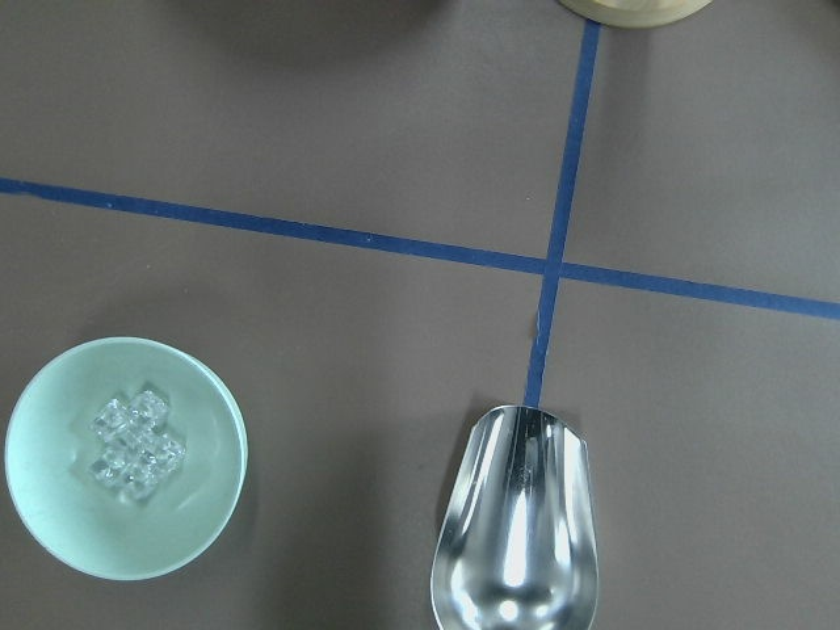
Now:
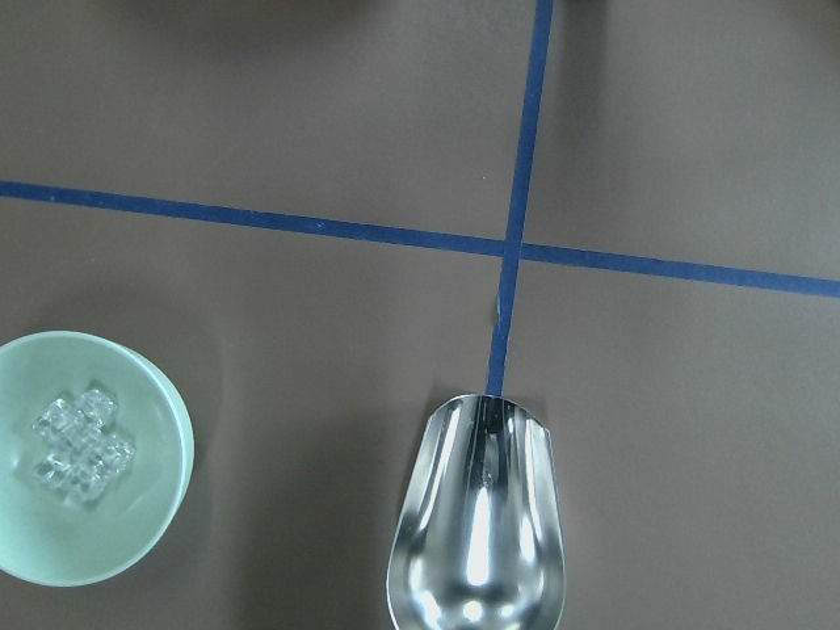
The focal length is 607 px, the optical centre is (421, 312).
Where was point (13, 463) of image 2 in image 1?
[70, 461]
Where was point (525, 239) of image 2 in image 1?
[565, 259]
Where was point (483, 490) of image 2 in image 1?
[522, 496]
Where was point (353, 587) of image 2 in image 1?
[393, 585]
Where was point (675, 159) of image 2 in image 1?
[710, 186]
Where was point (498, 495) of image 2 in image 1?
[535, 501]
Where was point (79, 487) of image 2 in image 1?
[132, 485]
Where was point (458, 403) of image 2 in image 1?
[500, 413]
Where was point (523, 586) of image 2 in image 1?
[556, 587]
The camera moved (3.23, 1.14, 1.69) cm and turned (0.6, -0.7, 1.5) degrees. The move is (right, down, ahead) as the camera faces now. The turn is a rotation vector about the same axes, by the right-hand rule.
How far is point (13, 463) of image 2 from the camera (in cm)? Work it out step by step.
In image 1: (70, 461)
Lens distortion: small
Corrected for the turn = (70, 461) rotated by (-0.6, 0.7, -1.5) degrees = (83, 476)
Shift in x = 83 - 13 = 70 px
Pixels from centre = 83 - 421 = -338 px
Depth = (focal length * move right - pixels from centre * move ahead) / shift = (607 * 3.23 - (-338) * 1.69) / 70 = (1960.61 - (-571.22)) / 70 = 2531.83 / 70 = 36.2 cm
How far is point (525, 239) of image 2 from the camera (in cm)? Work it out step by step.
In image 1: (565, 259)
Lens distortion: small
Corrected for the turn = (565, 259) rotated by (-0.6, 0.7, -1.5) degrees = (571, 261)
Shift in x = 571 - 525 = 46 px
Pixels from centre = 571 - 421 = 150 px
Depth = (focal length * move right - pixels from centre * move ahead) / shift = (607 * 3.23 - 150 * 1.69) / 46 = (1960.61 - 253.5) / 46 = 1707.11 / 46 = 37.1 cm
